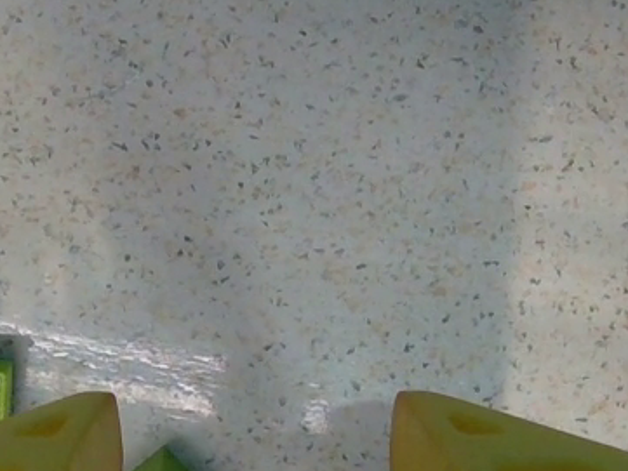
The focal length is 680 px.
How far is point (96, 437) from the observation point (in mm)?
80

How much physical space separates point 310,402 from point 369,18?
134 millimetres

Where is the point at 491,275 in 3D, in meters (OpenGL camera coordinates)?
(0.061, -0.013, -0.247)

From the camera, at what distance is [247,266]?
23.3cm

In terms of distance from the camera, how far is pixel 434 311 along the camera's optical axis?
247mm

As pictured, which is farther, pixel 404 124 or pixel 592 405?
pixel 592 405

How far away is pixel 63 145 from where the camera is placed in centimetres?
21.3

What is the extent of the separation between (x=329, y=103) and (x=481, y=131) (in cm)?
5.3

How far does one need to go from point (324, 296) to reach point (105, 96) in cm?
10.0

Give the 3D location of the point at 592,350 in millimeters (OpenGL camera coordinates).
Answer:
(100, -41, -261)

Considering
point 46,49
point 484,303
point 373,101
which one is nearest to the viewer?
point 46,49

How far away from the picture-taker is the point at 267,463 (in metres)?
0.251

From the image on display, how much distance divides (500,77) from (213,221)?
108 mm

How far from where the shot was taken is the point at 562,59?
0.765 ft

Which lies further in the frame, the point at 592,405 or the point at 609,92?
the point at 592,405

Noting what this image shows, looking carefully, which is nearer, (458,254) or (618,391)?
(458,254)

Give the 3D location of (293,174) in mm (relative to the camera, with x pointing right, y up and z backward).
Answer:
(-7, 21, -228)

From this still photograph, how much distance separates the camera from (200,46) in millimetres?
213

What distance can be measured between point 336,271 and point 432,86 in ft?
0.231

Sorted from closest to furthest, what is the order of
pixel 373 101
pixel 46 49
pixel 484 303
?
pixel 46 49, pixel 373 101, pixel 484 303

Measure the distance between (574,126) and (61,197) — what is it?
6.89 inches

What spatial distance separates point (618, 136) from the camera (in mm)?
243

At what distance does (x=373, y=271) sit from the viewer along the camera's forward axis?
0.240 metres
